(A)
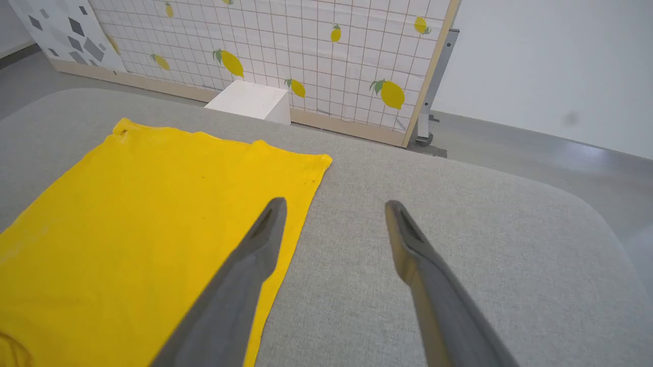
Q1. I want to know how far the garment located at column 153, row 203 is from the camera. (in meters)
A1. approximately 0.304 m

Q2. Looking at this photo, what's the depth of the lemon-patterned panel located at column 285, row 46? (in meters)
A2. approximately 0.806 m

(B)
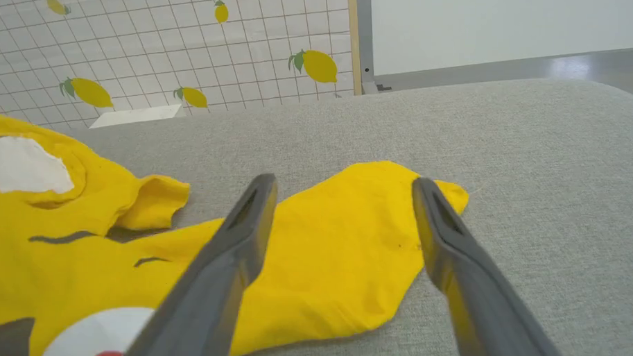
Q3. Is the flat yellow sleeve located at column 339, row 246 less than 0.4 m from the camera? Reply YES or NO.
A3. YES

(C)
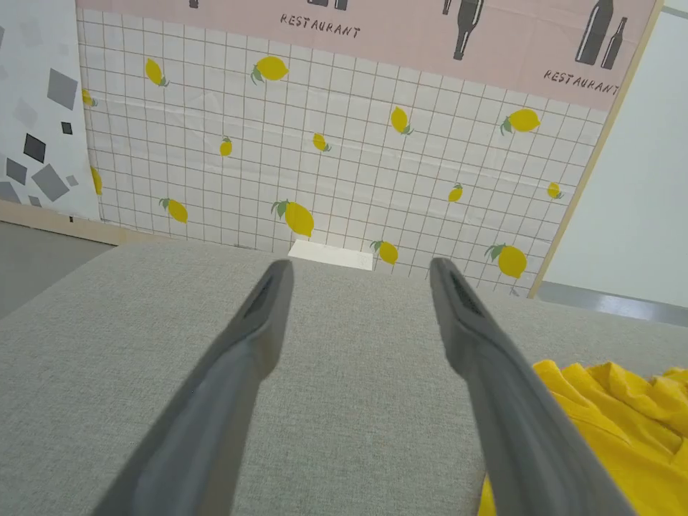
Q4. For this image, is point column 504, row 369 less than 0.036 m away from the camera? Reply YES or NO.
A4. NO

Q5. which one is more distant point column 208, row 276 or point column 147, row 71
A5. point column 147, row 71

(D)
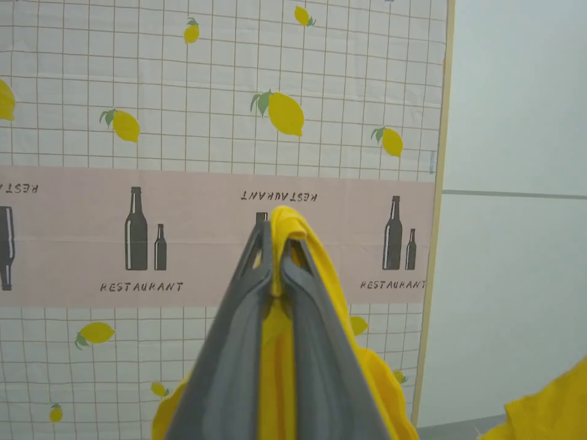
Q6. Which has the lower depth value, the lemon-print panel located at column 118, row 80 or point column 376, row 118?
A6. the lemon-print panel located at column 118, row 80

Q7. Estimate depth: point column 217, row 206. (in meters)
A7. approximately 0.647 m

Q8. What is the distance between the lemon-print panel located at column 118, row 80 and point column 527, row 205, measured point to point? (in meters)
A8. approximately 1.261 m

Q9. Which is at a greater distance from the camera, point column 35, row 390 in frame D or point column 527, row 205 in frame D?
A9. point column 527, row 205 in frame D

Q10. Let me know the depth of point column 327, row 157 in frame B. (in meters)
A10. approximately 0.280 m

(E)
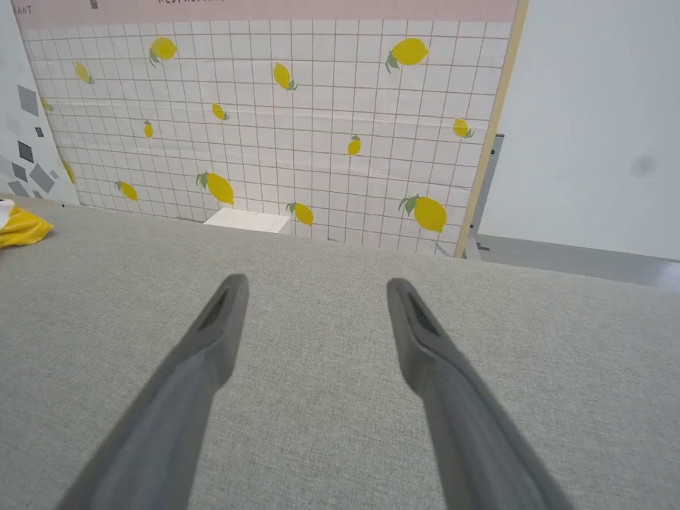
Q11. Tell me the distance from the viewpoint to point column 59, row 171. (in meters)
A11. approximately 1.076 m

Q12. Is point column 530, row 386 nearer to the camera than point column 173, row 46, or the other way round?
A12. point column 530, row 386

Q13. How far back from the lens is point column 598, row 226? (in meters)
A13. approximately 1.018 m

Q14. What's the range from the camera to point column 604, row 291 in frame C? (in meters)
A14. approximately 1.180 m

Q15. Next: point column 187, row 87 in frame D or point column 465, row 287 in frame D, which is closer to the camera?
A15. point column 187, row 87 in frame D

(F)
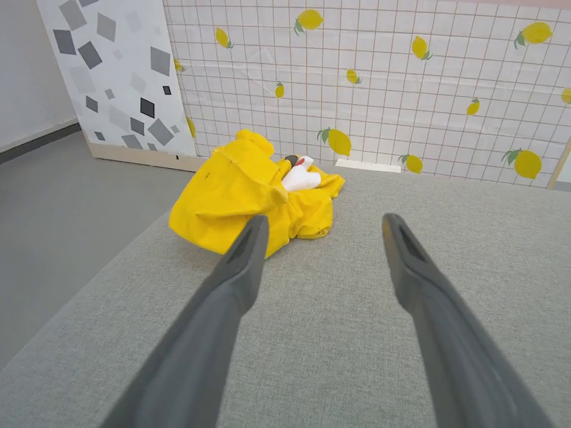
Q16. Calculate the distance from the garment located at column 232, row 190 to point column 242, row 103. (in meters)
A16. approximately 0.807 m

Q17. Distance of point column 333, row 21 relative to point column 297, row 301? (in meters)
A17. approximately 0.808 m

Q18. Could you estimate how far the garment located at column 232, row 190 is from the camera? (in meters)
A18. approximately 0.293 m

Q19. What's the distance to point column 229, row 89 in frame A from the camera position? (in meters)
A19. approximately 0.918 m

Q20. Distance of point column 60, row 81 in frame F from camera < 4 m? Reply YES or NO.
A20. YES

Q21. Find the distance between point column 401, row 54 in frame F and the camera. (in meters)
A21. approximately 0.770 m

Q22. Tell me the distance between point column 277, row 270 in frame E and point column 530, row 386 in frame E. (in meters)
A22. approximately 0.239 m

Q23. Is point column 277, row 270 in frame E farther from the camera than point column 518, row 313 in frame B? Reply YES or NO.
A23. YES

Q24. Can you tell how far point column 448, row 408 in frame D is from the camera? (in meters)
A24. approximately 1.098 m

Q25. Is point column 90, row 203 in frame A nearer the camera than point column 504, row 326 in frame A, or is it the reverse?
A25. point column 504, row 326 in frame A

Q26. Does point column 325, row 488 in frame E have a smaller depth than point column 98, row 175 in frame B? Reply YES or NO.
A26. YES

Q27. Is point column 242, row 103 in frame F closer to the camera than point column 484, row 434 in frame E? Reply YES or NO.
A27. NO

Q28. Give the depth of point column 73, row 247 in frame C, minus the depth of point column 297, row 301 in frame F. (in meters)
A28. 0.760 m

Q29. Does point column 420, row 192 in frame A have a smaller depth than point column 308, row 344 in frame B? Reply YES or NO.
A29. NO

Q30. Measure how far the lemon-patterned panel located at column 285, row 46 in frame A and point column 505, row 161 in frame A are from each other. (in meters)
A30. approximately 0.899 m

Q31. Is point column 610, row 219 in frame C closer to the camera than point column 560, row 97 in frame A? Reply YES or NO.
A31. NO

